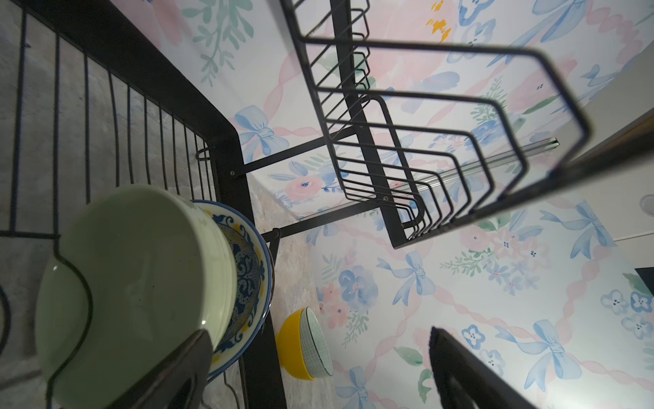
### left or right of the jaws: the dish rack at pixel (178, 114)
Looks like left.

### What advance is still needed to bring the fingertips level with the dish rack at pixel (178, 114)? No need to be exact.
22 cm forward.

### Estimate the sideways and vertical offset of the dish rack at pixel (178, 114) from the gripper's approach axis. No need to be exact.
Go 17 cm left and 6 cm up.

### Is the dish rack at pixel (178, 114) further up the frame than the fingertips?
Yes.

